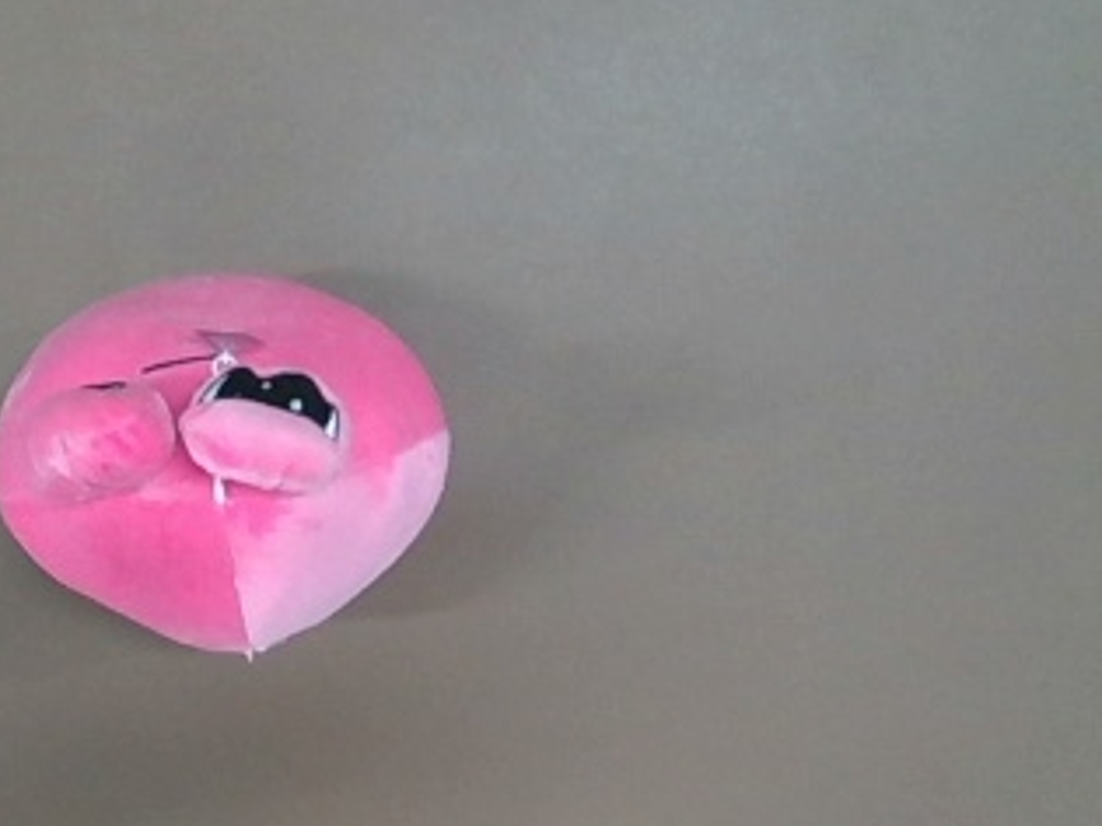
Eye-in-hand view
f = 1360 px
teleop here, will the toy fit between the pads at 3 in open?
A. Yes B. No
B
